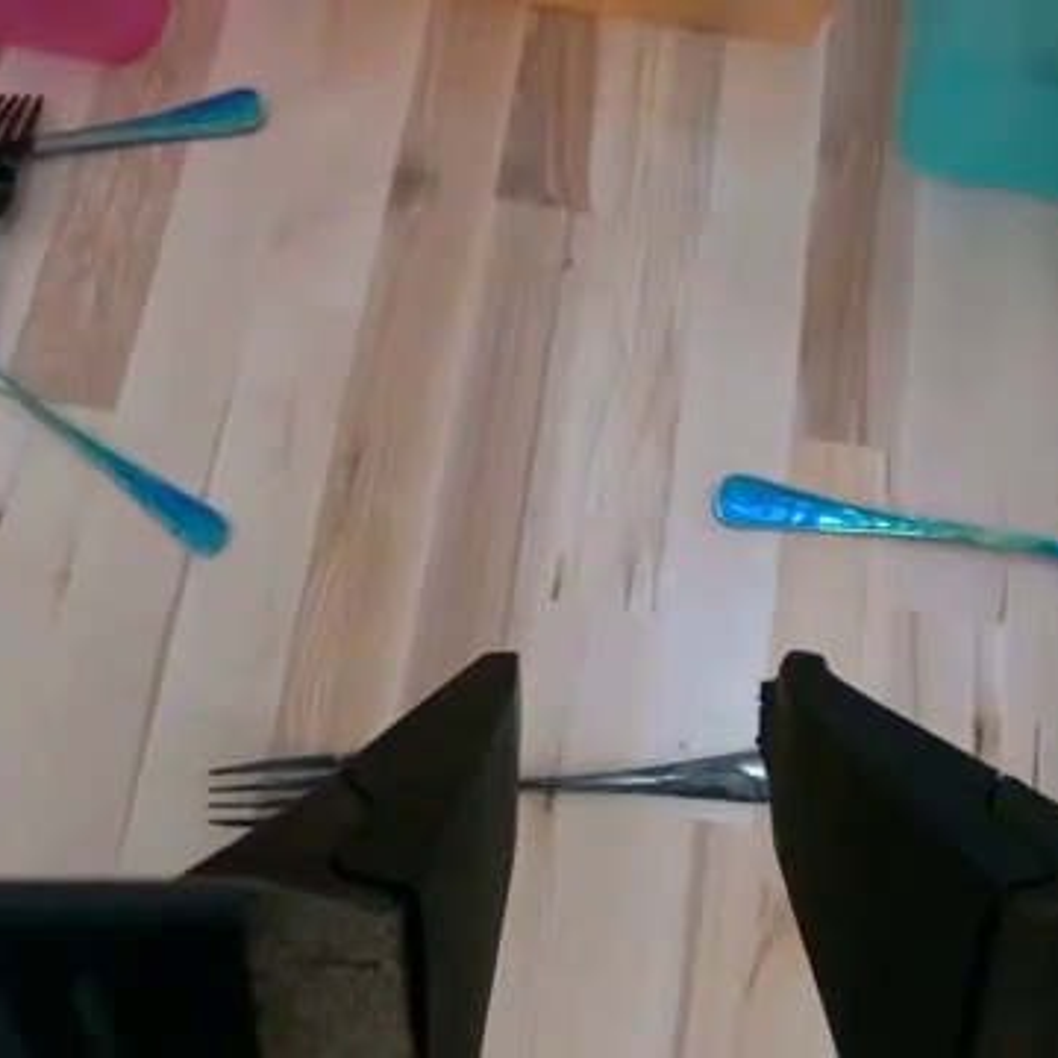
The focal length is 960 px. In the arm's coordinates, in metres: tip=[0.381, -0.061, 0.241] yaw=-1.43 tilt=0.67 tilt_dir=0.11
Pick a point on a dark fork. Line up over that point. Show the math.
Dark fork: at (568, 780)
Where the gripper would land: (559, 789)
Offset right in the picture ≈ 0.004 m
Offset up in the picture ≈ 0.004 m
Picture right, in the arm's axes = (cos(yaw), sin(yaw)) = (cos(-1.43), sin(-1.43)) = (0.140, -0.990)
Picture up, in the arm's axes = (-sin(yaw), cos(yaw)) = (0.990, 0.140)
Move = offset right × picture right + offset up × picture up = 0.004 × (0.140, -0.990) + 0.004 × (0.990, 0.140) = (0.005, -0.003) m
New position = tip + move = (0.381, -0.061) + (0.005, -0.003) = (0.386, -0.064) m
Length of the move = √(0.005² + (-0.003)²) = 0.006 m
Already lined up (within 0.02 m)? 0.006 < 0.02, so yes
